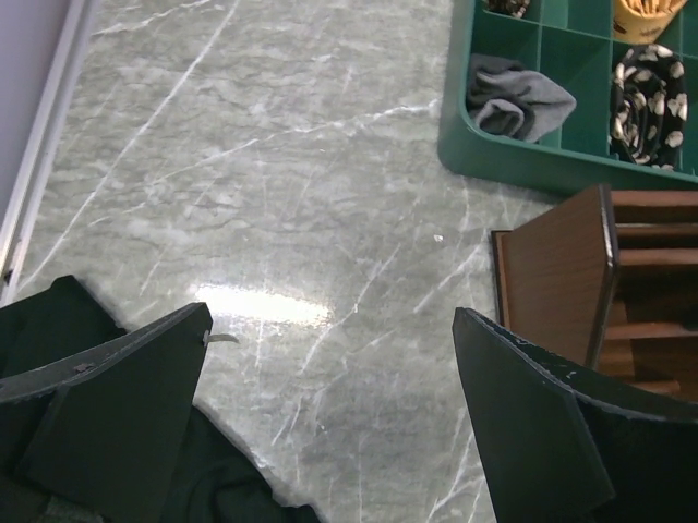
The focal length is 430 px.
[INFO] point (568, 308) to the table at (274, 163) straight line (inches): 10
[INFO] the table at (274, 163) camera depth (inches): 14
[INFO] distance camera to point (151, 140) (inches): 14
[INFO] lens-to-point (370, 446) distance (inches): 13
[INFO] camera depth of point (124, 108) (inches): 14
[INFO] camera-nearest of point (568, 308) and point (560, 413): point (560, 413)
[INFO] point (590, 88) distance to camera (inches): 14
